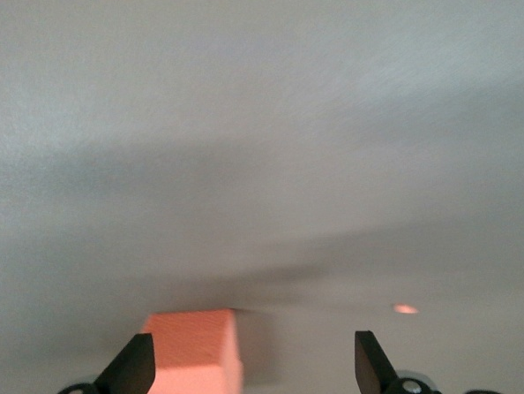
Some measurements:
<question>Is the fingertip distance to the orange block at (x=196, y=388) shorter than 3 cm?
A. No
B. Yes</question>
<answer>A</answer>
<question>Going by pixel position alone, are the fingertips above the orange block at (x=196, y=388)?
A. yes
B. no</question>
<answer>A</answer>
